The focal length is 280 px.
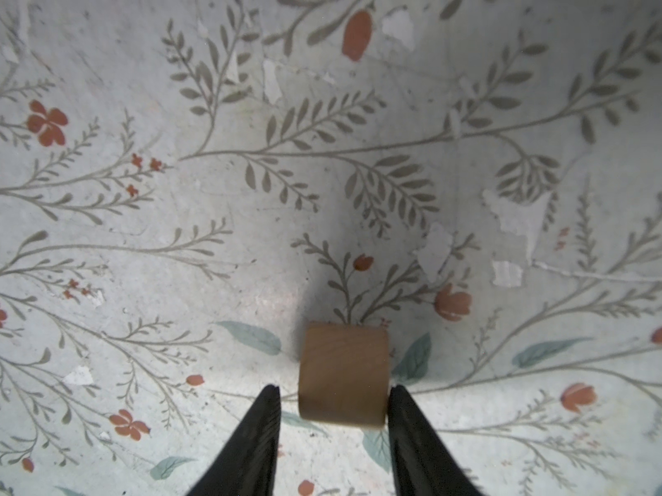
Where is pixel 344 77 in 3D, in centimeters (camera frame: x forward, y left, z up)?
(7.6, -0.4, 4.4)

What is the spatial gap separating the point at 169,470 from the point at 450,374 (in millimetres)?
143

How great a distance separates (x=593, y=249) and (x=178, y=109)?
0.130 meters

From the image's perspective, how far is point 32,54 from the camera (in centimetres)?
8.5

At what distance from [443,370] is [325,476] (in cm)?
7.5

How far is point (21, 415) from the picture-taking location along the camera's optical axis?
5.62 inches

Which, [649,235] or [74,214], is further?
[74,214]

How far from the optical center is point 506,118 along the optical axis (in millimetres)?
74

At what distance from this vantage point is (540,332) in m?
0.092

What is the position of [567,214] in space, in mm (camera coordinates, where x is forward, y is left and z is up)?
(79, -69, 9)

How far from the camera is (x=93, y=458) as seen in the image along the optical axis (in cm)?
14.6

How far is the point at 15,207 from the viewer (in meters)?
0.103

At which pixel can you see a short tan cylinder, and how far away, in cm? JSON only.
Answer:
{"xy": [343, 377], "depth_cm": 9.0}

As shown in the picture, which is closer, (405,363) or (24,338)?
(405,363)

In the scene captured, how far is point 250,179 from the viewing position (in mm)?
88

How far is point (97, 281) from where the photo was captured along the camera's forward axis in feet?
0.359

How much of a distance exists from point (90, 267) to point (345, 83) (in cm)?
11.2

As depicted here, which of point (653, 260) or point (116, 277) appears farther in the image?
point (116, 277)
